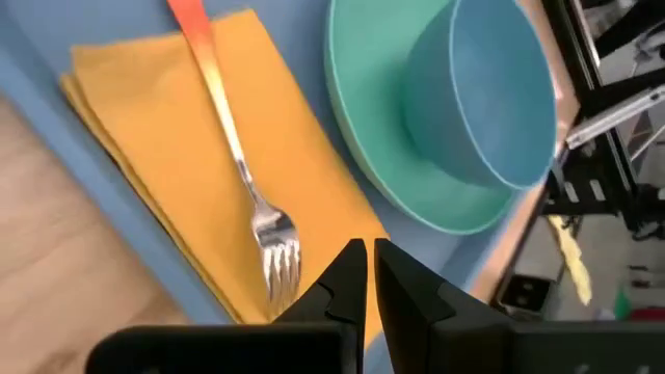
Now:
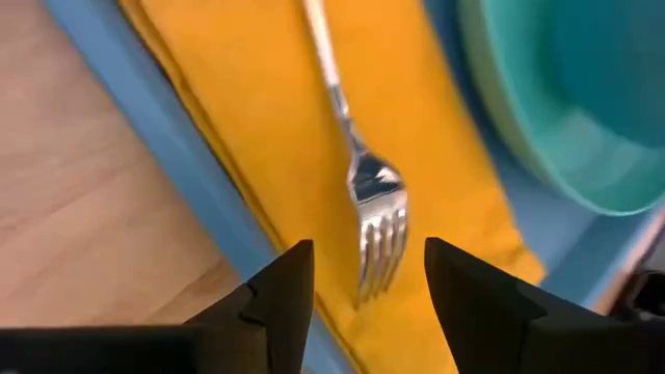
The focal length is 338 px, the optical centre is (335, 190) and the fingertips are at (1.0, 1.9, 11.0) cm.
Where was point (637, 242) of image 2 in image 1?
[493, 250]
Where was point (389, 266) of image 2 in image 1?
[290, 288]
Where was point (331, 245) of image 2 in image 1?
[245, 275]
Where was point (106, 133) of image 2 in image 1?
[68, 207]
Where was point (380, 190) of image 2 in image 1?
[276, 230]
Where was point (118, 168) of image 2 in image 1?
[77, 231]
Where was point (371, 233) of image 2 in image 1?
[273, 263]
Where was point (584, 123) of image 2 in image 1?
[435, 170]
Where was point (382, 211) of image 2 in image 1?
[278, 247]
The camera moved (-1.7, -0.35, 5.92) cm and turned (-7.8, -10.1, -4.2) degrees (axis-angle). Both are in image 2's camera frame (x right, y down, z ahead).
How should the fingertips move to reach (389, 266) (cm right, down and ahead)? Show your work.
Same point in image 1: (290, 288)
Lens distortion: small
With the camera's turn undone = (290, 288) rotated by (7.8, 10.1, 4.2) degrees = (345, 238)
Parallax in x = 345 - 389 = -44 px
Pixels from centre = 345 - 335 = 10 px
Depth = (focal length · move right - pixels from centre · move ahead) / parallax = (338 · (-1.7) - 10 · 5.92) / (-44) = (-574.6 - 59.2) / (-44) = -633.8 / (-44) = 14.4 cm
Right of the camera = (x - centre x) · depth / focal length = (389 - 335) · 14.4 / 338 = 2.3 cm
Down from the camera = (y - centre y) · depth / focal length = (266 - 190) · 14.4 / 338 = 3.2 cm
Offset = (right, down, depth) - fingertips = (2.3, 3.2, 14.4) - (1.0, 1.9, 11.0) = (1.3, 1.3, 3.4) cm
Would closing now pinch that exact spot? no
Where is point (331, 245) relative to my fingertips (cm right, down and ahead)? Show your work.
Same point in image 1: (245, 275)
Lens distortion: small
With the camera's turn undone = (245, 275) rotated by (7.8, 10.1, 4.2) degrees = (304, 221)
Parallax in x = 304 - 331 = -27 px
Pixels from centre = 304 - 335 = -31 px
Depth = (focal length · move right - pixels from centre · move ahead) / parallax = (338 · (-1.7) - (-31) · 5.92) / (-27) = (-574.6 - (-183.52)) / (-27) = -391.08 / (-27) = 14.5 cm
Right of the camera = (x - centre x) · depth / focal length = (331 - 335) · 14.5 / 338 = -0.2 cm
Down from the camera = (y - centre y) · depth / focal length = (245 - 190) · 14.5 / 338 = 2.4 cm
Offset = (right, down, depth) - fingertips = (-0.2, 2.4, 14.5) - (1.0, 1.9, 11.0) = (-1.2, 0.5, 3.5) cm
Would closing now pinch that exact spot? no
